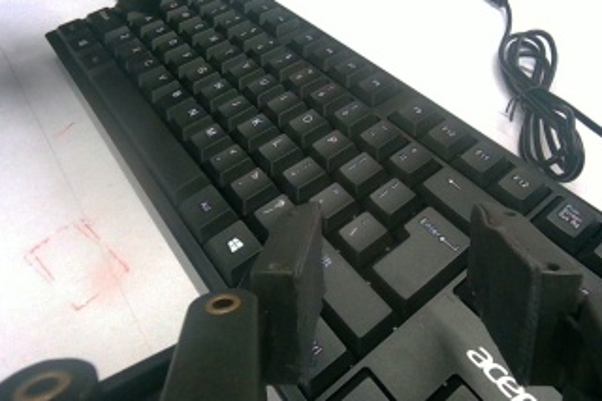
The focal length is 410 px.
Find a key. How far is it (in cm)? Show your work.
Position in the image: (424, 264)
Opposite edges: (386, 294), (454, 226)
Apparent span = √((454 − 386)² + (294 − 226)²) = 96 px
Actual span ≈ 3.5 cm
Depth = focal length × actual span ÷ apparent span = 410 × 3.5 ÷ 96 = 14.9 cm
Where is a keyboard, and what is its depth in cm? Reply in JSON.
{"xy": [260, 123], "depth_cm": 18.6}
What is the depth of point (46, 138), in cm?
21.7
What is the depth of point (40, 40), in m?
0.278
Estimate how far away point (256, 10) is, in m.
0.248
